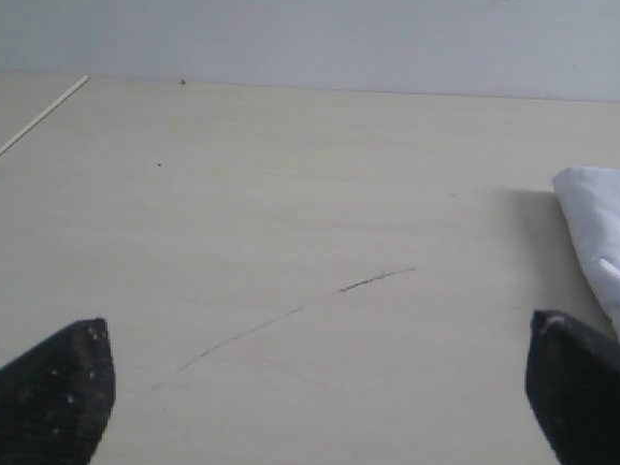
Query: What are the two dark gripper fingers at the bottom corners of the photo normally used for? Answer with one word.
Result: Grasping
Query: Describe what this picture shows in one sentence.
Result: Two dark gripper fingers reach in over a mostly bare, pale tabletop with a dark streak across it, a white cloth-like object at the right edge and a thin pale stick at the upper left.
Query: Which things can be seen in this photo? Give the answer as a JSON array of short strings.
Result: ["pale tabletop", "dark mark on the tabletop", "white cloth-like object", "thin pale stick", "two dark gripper fingers", "small dark specks", "plain grey background"]
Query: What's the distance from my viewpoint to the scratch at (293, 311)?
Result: 0.363 m
